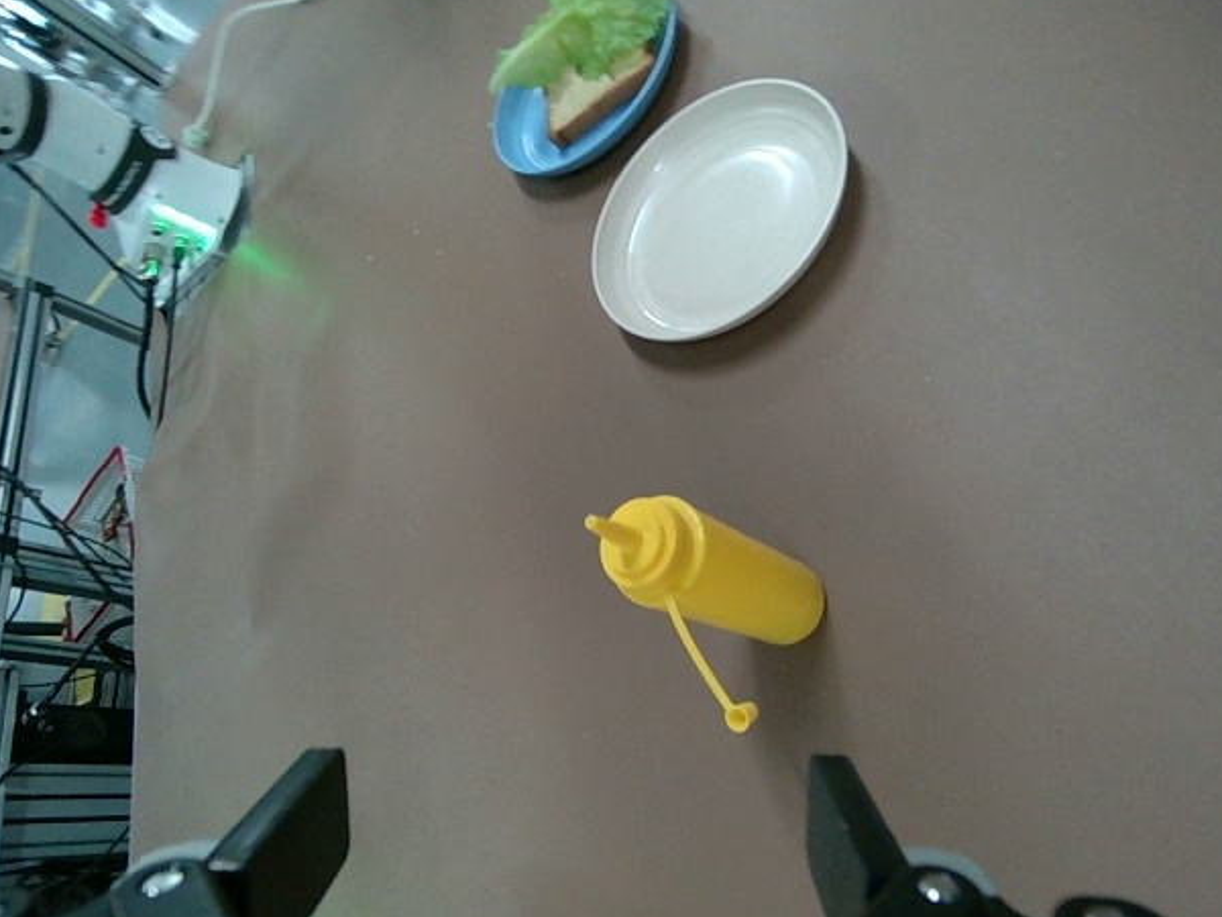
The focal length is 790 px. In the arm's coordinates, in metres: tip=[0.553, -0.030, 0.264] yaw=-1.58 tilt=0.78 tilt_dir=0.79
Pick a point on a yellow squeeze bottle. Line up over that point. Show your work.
Yellow squeeze bottle: at (675, 561)
Going straight down, the gripper lands at: (943, 785)
Error right in the image ≈ -0.052 m
Error up in the image ≈ 0.085 m
Image right, in the arm's axes = (cos(yaw), sin(yaw)) = (cos(-1.58), sin(-1.58)) = (-0.009, -1.000)
Image up, in the arm's axes = (-sin(yaw), cos(yaw)) = (1.000, -0.009)
Move = error right × image right + error up × image up = -0.052 × (-0.009, -1.000) + 0.085 × (1.000, -0.009) = (0.085, 0.051) m
Goal = tip + move = (0.553, -0.030) + (0.085, 0.051) = (0.638, 0.021) m
Distance to move = √(0.085² + 0.051²) = 0.099 m
Lined up to begin with (within 0.02 m)? 0.099 ≥ 0.02, so no
